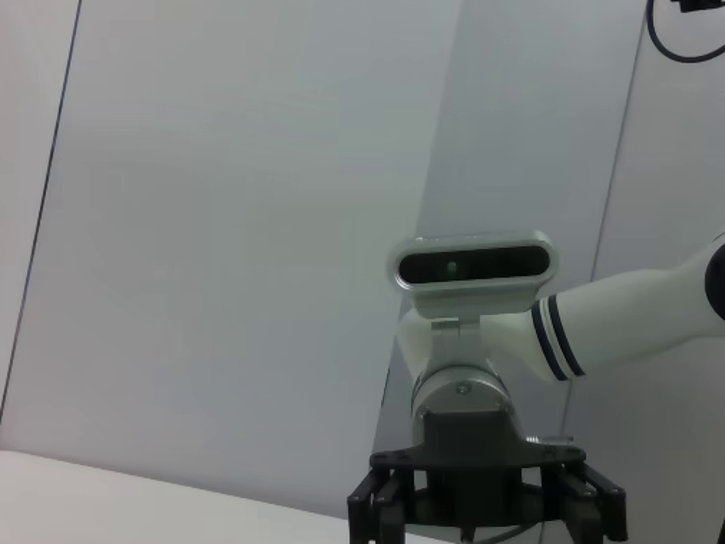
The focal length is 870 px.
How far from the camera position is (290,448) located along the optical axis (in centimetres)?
91.7

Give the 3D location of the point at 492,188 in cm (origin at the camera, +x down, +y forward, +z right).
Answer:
(-14.2, 147.9, 21.8)

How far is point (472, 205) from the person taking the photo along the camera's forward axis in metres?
1.479

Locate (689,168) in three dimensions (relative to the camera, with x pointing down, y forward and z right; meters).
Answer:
(-0.171, 1.460, 0.536)

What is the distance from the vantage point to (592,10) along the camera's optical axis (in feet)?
4.856

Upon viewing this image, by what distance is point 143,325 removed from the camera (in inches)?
35.70

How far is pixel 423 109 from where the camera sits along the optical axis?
0.914 meters

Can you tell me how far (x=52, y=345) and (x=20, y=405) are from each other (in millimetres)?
70

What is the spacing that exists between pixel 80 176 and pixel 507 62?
33.05 inches

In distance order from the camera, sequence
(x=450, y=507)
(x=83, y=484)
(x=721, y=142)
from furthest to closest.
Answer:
(x=721, y=142) > (x=83, y=484) > (x=450, y=507)

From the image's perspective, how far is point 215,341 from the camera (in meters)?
0.911

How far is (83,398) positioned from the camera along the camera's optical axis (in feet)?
2.977

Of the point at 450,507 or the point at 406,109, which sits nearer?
the point at 450,507

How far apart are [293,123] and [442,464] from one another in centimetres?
49.6

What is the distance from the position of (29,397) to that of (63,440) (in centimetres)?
5.7

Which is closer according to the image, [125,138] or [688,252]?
[125,138]

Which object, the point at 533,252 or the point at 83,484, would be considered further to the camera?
the point at 83,484

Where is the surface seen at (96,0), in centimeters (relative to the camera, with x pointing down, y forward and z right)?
(-28.1, 89.0, -27.4)

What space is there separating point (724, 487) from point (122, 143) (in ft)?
3.610

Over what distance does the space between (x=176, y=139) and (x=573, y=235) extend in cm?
79.1

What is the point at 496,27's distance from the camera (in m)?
1.489

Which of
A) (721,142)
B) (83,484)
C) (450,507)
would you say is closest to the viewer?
(450,507)

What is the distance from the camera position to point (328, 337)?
2.998ft
